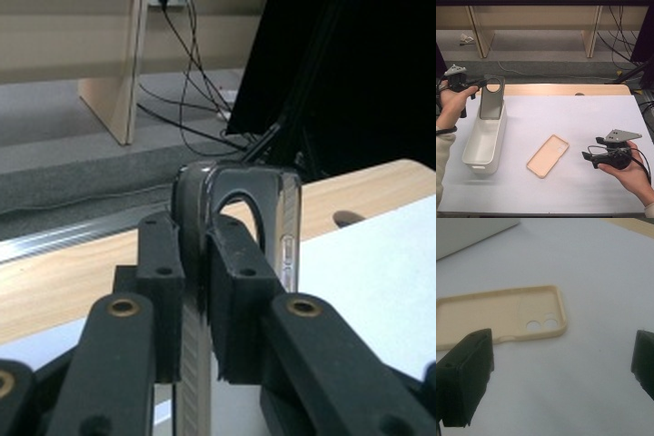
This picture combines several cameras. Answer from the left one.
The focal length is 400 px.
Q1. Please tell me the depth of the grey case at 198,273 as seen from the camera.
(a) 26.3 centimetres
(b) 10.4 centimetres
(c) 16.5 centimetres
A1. b

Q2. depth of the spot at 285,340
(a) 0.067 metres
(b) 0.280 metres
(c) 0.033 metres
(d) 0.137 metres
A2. a

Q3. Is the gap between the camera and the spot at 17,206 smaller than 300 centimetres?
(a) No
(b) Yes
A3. b

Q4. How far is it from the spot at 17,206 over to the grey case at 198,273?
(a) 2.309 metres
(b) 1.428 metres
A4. b

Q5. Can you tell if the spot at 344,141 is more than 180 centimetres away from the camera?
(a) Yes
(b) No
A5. b

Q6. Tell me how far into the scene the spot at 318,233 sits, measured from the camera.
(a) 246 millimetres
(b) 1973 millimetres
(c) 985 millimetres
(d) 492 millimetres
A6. d

